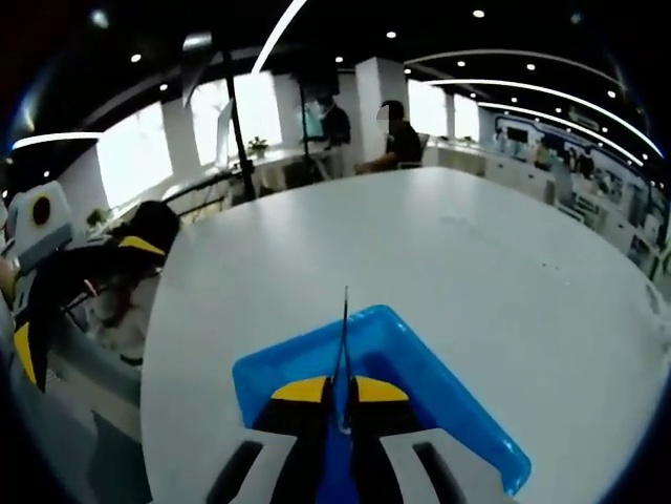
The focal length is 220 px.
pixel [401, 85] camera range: 260 cm
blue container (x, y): [431, 378]
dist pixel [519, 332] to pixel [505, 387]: 8 cm
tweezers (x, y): [344, 327]
